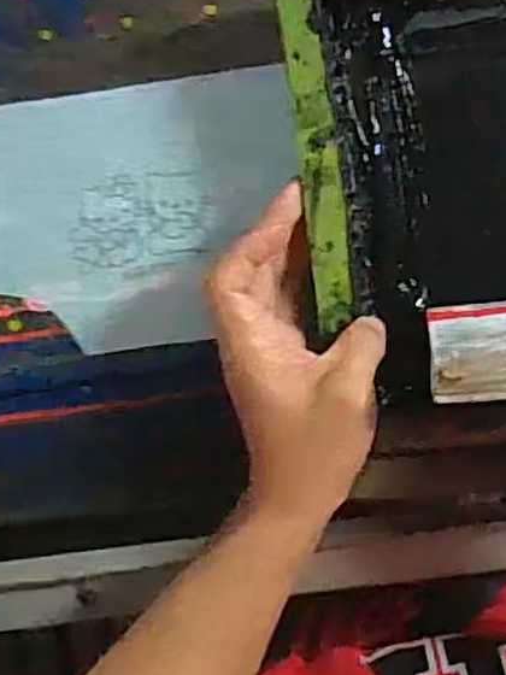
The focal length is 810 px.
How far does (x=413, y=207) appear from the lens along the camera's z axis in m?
0.43

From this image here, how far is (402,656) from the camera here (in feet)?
1.44

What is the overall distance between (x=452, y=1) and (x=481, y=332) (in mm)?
176

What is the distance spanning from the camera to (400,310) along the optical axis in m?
0.44

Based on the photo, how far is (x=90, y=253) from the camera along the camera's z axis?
19.53 inches

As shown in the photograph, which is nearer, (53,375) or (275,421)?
(275,421)

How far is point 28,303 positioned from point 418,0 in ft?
0.94

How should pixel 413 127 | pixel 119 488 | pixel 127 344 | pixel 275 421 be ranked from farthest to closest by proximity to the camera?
pixel 119 488 > pixel 127 344 > pixel 413 127 > pixel 275 421

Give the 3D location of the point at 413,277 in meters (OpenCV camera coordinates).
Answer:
(0.090, -0.034, 0.440)

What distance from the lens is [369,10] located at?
1.320 feet

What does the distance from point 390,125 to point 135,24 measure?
17.7 centimetres

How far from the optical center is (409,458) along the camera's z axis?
1.400 ft

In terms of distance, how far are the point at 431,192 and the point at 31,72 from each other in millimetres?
258

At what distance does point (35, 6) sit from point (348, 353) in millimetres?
299

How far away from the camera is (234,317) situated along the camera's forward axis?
0.38 metres

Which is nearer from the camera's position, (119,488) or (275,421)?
(275,421)

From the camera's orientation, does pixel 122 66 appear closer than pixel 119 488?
Yes

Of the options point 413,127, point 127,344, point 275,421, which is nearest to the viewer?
point 275,421

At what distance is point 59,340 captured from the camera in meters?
0.50

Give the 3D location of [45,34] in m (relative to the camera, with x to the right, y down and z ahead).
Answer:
(-0.125, -0.187, 0.503)

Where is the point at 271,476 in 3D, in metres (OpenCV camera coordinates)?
(0.011, 0.065, 0.397)

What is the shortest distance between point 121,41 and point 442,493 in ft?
1.07

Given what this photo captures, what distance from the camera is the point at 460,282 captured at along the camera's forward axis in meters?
0.44
